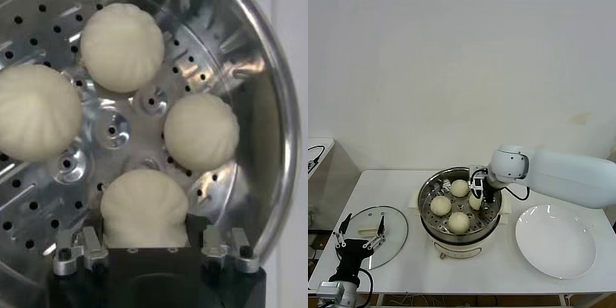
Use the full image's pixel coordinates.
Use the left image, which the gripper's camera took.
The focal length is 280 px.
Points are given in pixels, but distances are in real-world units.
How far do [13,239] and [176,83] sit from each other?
0.21m

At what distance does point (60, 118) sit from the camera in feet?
0.65

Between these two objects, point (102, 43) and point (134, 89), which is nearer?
point (102, 43)

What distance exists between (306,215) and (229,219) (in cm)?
25.9

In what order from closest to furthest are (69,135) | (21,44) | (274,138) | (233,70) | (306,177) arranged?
1. (69,135)
2. (21,44)
3. (274,138)
4. (233,70)
5. (306,177)

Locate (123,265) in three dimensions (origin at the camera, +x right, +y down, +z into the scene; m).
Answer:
(-0.017, 0.061, 0.149)

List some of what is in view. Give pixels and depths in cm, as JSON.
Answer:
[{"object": "others", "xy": [30, 111], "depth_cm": 18.2}]

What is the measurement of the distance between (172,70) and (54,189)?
166 millimetres

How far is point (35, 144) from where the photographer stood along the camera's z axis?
0.19 meters

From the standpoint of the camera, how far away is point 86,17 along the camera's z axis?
258 millimetres

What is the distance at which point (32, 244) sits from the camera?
0.709 feet

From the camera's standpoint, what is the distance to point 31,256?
0.21 m

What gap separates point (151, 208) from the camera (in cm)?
21.3

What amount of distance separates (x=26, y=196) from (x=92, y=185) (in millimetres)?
55

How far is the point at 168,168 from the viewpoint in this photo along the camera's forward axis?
268 mm

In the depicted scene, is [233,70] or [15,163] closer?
[15,163]

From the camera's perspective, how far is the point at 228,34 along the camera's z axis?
27.6 centimetres

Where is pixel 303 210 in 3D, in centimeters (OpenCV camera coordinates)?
(24.2, 9.2, 46.4)
